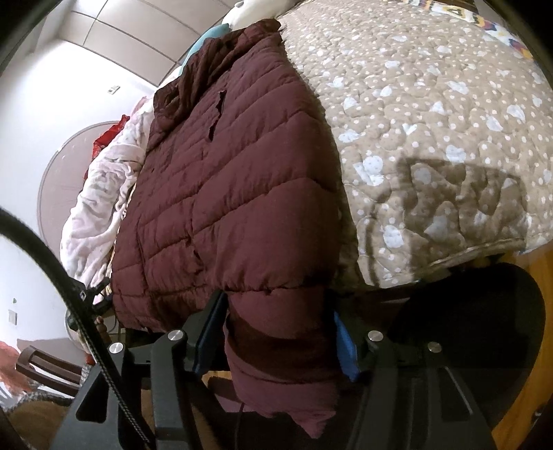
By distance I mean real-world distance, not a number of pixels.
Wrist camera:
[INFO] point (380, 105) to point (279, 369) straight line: 6.4 inches
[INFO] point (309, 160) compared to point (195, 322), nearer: point (195, 322)
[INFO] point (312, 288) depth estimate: 3.5 inches
